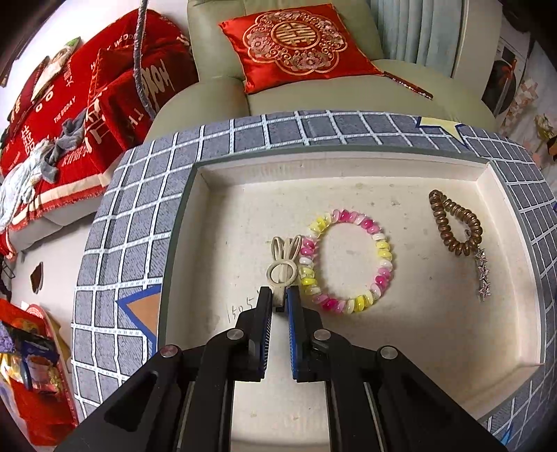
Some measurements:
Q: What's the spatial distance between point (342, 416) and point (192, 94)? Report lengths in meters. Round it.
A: around 0.61m
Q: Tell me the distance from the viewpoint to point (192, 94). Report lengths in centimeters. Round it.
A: around 42cm
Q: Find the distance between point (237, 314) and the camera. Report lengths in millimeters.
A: around 132mm
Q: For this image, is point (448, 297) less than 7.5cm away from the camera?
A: no
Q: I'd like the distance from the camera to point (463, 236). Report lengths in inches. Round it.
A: around 5in
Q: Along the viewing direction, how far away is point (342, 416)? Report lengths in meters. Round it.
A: around 0.04m
